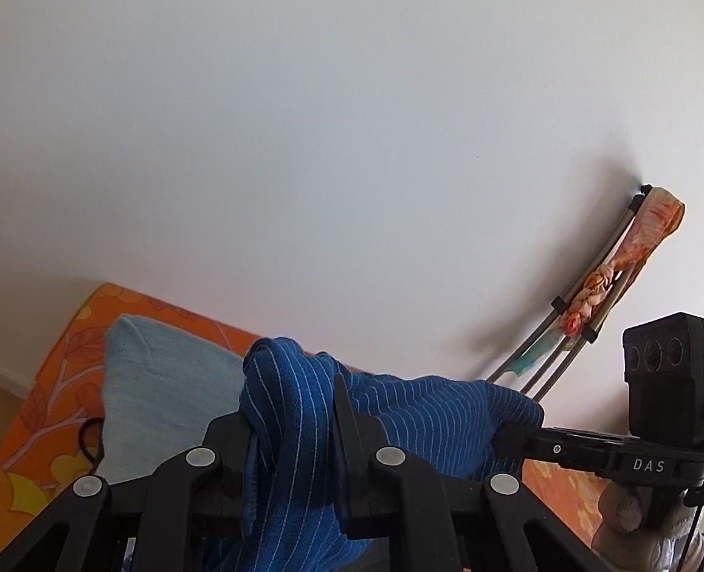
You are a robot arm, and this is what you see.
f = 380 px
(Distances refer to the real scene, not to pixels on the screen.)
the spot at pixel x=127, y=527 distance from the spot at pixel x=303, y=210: 41.0 centimetres
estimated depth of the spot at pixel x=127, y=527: 5.5 centimetres
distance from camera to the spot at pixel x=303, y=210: 44.0 centimetres
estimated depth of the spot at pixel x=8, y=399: 47.7 centimetres
